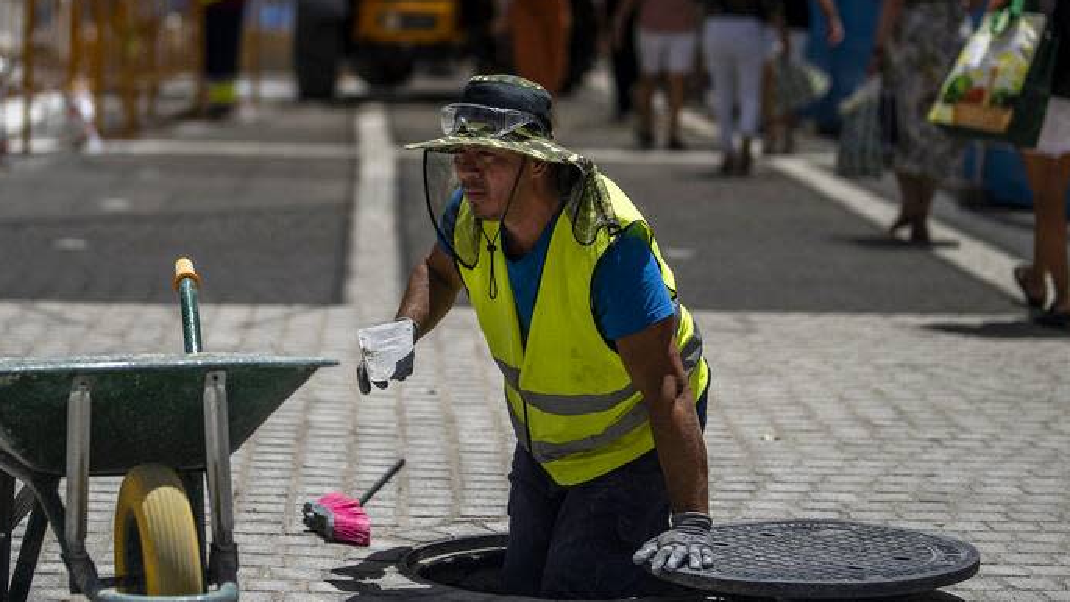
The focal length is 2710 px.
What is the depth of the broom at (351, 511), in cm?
628.5
